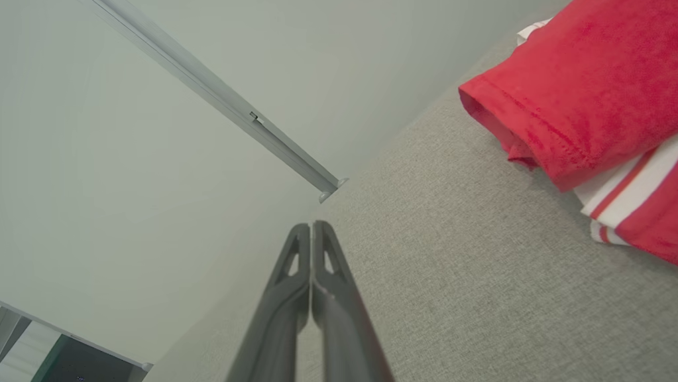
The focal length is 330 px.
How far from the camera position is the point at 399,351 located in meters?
0.224

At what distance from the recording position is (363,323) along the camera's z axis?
6.8cm

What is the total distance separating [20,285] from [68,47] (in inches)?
30.89

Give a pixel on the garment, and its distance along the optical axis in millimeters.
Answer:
[618,89], 171 millimeters

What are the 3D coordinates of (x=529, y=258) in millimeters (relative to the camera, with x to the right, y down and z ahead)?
(113, 41, 204)

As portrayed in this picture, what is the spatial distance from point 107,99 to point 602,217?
840 mm

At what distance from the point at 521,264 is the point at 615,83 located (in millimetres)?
107

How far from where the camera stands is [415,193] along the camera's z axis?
1.066 ft

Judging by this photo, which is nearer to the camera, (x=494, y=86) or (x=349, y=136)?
(x=494, y=86)

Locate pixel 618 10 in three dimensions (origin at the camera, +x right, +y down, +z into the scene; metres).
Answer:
(0.155, -0.101, 0.193)

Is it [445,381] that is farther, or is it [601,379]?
[445,381]

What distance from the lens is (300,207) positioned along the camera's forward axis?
0.855 metres

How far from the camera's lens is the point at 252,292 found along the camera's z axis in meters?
0.477

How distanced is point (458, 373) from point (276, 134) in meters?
0.636

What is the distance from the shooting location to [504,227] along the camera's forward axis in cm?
22.9

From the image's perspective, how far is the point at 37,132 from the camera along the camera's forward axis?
2.238ft

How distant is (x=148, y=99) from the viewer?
682mm

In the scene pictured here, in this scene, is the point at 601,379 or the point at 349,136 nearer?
the point at 601,379
